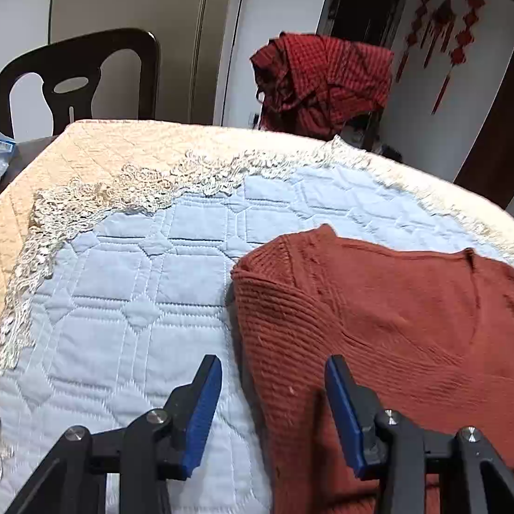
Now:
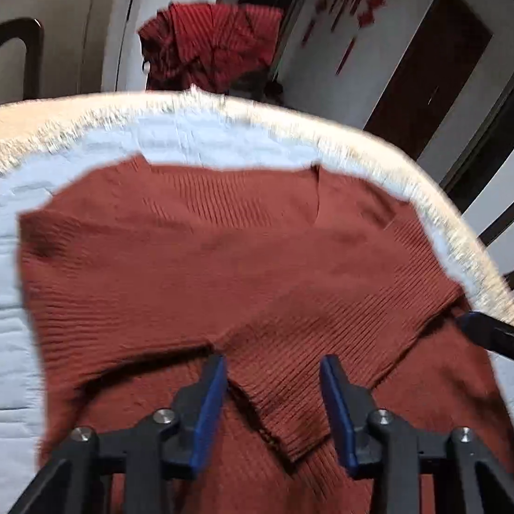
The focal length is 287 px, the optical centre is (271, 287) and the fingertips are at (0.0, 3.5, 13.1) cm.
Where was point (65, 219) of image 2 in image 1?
[278, 295]
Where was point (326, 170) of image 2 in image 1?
[476, 255]
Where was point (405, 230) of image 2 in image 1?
out of view
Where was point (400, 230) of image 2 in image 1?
out of view
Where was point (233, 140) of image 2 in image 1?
[394, 211]
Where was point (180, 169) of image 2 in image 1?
[366, 249]
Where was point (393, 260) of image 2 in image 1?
out of view
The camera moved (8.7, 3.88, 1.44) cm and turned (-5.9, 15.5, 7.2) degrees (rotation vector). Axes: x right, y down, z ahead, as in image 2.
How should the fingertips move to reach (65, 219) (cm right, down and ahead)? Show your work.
In image 1: (278, 295)
Lens distortion: too large to triangulate
Depth by eye ≈ 13.3 cm
Right of the camera ≈ -12.1 cm
Down from the camera ≈ -4.0 cm
Offset = (right, down, depth) - fingertips = (-12.1, -4.0, 13.3) - (0.0, 3.5, 13.1) = (-12.1, -7.5, 0.2) cm
Is that point where the fingertips would close? no
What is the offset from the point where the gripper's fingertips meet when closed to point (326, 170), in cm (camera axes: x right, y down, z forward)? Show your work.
In image 1: (476, 255)
Lens distortion: too large to triangulate
Depth by eye ≈ 28.7 cm
Right of the camera ≈ 6.0 cm
Down from the camera ≈ -12.6 cm
Offset = (right, down, depth) - fingertips = (6.0, -12.6, 28.7) - (0.0, 3.5, 13.1) = (6.0, -16.1, 15.6) cm
Is that point where the fingertips would close? no
